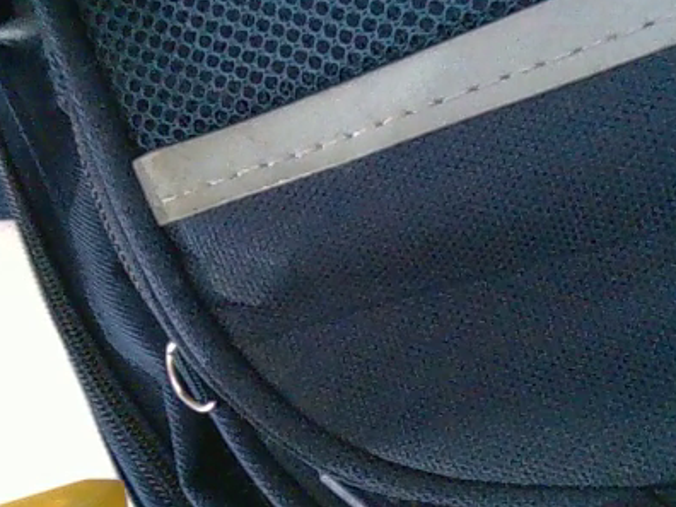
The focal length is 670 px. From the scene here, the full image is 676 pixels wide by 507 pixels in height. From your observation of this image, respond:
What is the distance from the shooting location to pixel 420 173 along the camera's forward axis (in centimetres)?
8.5

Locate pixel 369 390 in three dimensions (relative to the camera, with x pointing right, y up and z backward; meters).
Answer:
(0.004, -0.019, -0.092)

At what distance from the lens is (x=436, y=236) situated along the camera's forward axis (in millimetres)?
87

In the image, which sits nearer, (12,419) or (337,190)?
(337,190)

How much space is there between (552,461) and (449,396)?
15 millimetres

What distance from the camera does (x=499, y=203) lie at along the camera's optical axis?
0.084m

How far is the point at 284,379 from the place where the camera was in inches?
3.67

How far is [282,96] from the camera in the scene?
0.087m

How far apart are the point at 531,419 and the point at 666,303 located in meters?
0.022

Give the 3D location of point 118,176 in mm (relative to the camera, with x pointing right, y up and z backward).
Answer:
(-30, 11, -92)

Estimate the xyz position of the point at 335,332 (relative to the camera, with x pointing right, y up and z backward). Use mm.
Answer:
(0, -11, -93)

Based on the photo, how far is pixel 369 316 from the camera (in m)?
0.092

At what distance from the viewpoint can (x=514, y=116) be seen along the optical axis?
0.268 feet

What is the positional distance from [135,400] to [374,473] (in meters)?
0.045

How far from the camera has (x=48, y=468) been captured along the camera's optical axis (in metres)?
0.173

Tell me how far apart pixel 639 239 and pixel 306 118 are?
0.044 metres

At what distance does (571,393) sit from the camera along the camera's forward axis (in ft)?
0.283

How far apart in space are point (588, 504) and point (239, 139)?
0.064 metres

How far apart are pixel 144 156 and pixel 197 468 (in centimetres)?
4.8

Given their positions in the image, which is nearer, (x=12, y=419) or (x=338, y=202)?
(x=338, y=202)
